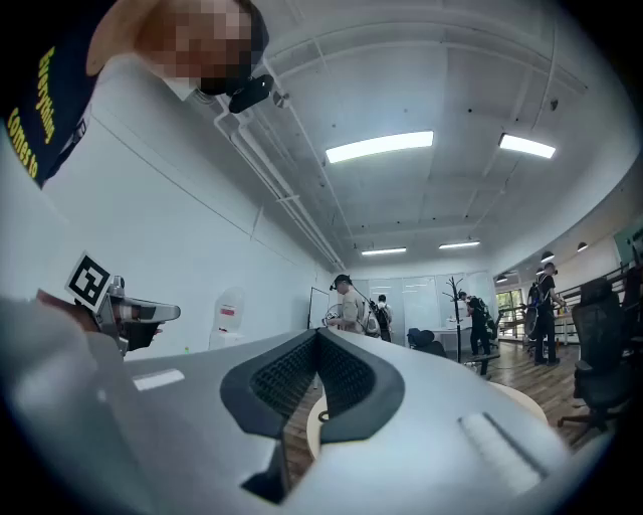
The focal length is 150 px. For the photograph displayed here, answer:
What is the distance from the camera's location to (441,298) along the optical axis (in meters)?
3.94

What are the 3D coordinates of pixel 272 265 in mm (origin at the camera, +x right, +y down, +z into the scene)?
(-810, 169, 2537)

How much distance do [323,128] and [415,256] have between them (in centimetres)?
470.4

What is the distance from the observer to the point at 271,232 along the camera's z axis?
257.6 centimetres

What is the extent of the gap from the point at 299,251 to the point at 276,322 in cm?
162.3

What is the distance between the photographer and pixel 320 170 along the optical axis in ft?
9.11

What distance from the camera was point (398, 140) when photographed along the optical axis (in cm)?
125.1

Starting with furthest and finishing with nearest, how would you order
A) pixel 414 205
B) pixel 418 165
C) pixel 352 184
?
1. pixel 414 205
2. pixel 352 184
3. pixel 418 165

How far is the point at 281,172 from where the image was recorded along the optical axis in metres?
2.62

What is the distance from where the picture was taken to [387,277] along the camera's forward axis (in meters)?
4.85

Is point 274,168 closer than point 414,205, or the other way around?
point 274,168

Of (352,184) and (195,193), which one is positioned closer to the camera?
(195,193)

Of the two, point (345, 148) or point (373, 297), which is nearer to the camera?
point (345, 148)

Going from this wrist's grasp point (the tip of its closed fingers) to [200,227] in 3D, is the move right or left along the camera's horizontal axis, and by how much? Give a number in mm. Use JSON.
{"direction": "left", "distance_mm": 1304}

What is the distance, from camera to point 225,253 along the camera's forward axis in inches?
66.94

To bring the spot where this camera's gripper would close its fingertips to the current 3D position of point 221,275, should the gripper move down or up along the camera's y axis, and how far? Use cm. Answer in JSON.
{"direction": "down", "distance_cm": 18.4}

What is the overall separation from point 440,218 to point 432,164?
6.832ft

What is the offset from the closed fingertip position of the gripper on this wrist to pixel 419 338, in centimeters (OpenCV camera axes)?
(94.9, 73.6, 107.8)

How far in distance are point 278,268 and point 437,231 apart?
14.967 ft

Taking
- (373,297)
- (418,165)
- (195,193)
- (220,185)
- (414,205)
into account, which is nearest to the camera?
(195,193)

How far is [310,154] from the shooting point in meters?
2.36

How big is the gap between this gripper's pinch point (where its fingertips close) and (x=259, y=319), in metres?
2.38

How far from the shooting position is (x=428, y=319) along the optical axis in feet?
12.73

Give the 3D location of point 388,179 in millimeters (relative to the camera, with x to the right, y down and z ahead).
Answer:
(1409, -1561, 2798)

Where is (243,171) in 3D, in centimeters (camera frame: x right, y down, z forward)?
(-115.9, -127.0, 199.7)

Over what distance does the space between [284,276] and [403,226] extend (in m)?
3.57

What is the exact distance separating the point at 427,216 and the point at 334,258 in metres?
2.95
